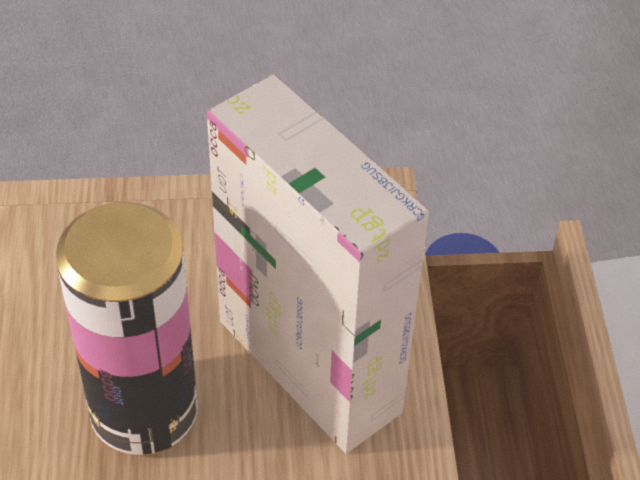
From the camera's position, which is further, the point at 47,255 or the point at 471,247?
the point at 471,247

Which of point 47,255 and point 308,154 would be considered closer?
point 308,154

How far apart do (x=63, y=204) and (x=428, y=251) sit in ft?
1.191

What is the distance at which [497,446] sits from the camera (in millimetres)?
831

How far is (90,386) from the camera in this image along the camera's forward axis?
0.607 m

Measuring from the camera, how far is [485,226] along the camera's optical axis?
205.3cm

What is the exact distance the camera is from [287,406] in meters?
0.664

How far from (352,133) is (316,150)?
1.618m

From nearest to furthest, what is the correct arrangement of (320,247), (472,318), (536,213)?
(320,247)
(472,318)
(536,213)

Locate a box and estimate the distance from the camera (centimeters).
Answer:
[314, 259], 56.2 centimeters

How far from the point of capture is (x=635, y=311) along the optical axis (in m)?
1.123

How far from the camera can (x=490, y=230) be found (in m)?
2.048

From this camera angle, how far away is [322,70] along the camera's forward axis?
2.263m

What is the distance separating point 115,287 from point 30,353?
0.158 metres

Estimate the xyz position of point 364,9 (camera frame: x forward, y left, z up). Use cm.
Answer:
(236.3, -7.9, 41.0)

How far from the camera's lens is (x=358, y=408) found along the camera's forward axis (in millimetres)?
622

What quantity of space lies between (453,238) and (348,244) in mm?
513

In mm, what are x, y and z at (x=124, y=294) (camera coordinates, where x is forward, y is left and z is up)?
(543, 80, -22)
